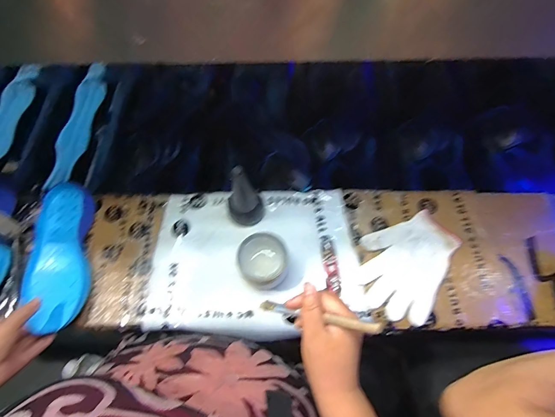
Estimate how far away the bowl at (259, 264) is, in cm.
54.7
